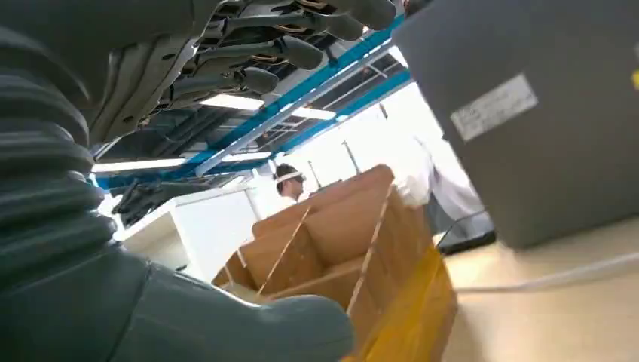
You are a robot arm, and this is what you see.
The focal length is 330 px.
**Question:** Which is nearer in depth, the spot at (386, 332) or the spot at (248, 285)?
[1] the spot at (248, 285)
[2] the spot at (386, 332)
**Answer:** 2

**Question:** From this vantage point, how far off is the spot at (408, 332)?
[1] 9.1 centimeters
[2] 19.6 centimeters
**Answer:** 2

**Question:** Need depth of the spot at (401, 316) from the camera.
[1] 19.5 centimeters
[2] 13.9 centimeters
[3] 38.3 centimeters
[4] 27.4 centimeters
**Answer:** 1

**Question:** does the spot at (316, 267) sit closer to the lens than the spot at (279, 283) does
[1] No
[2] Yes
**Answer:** 1

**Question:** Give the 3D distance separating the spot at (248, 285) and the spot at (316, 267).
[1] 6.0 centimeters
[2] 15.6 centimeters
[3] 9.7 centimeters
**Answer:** 3

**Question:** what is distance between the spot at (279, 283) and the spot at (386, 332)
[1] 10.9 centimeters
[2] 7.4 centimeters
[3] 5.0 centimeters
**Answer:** 1

